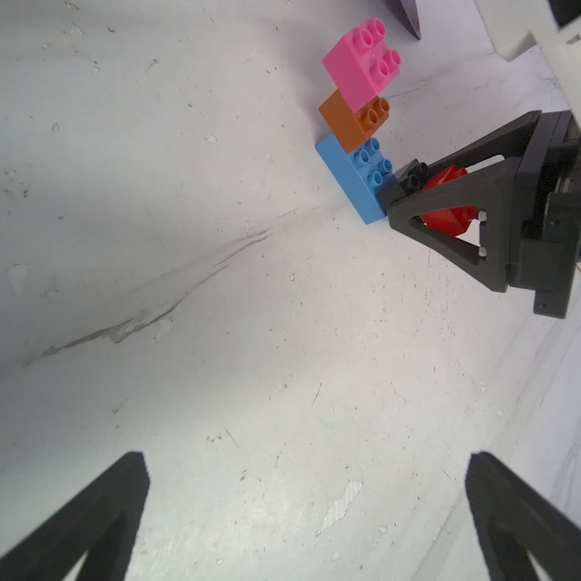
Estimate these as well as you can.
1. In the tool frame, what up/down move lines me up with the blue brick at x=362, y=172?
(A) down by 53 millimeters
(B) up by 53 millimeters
(B)
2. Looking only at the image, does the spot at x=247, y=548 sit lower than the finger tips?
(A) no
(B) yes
(B)
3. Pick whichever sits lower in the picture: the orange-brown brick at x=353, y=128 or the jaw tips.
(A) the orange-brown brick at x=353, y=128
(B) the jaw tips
(B)
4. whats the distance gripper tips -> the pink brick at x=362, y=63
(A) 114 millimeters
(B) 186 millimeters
(B)
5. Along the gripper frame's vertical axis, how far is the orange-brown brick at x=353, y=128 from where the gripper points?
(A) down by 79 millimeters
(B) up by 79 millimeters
(B)
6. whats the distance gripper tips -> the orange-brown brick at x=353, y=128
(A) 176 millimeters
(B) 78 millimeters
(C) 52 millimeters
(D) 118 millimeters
(A)
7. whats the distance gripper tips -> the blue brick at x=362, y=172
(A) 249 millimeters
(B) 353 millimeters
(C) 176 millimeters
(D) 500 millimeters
(C)
